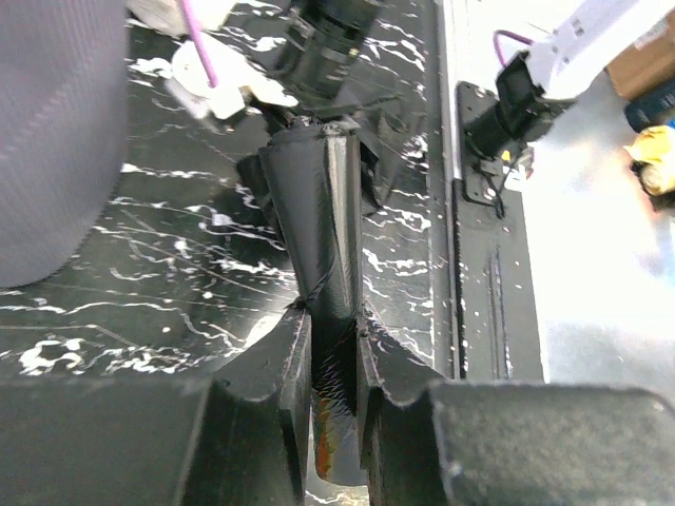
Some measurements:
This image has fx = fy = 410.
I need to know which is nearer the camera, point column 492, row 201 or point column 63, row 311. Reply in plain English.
Of point column 492, row 201 and point column 63, row 311, the camera is closer to point column 63, row 311.
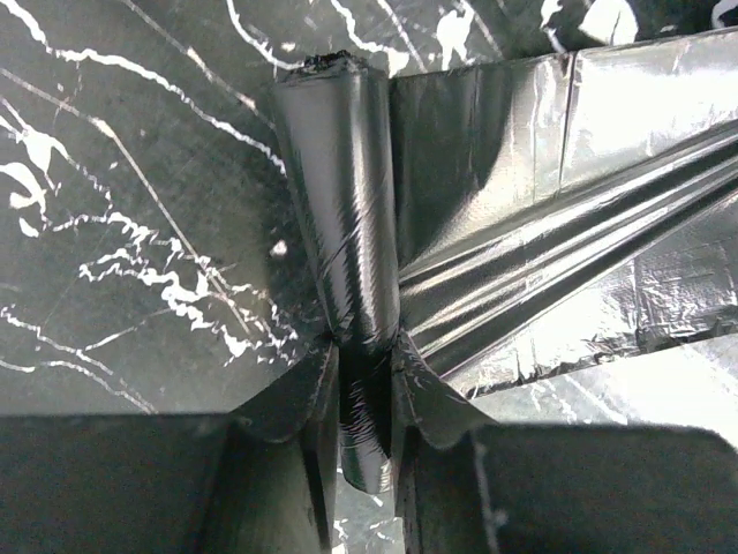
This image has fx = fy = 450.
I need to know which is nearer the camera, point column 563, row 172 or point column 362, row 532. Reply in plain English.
Of point column 563, row 172 and point column 362, row 532, the camera is closer to point column 563, row 172.
